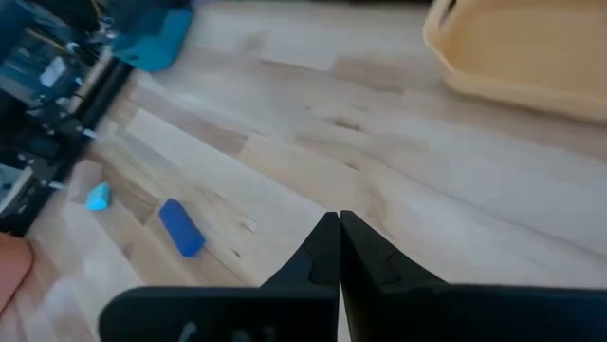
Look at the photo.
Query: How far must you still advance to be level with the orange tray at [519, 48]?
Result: 16.6 cm
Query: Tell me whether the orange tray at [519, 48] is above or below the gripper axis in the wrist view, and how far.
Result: 6.3 cm up
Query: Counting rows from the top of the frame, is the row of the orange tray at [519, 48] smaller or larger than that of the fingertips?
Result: smaller
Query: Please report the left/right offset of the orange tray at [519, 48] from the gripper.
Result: 15.6 cm to the right
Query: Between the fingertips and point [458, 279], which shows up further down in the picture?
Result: point [458, 279]
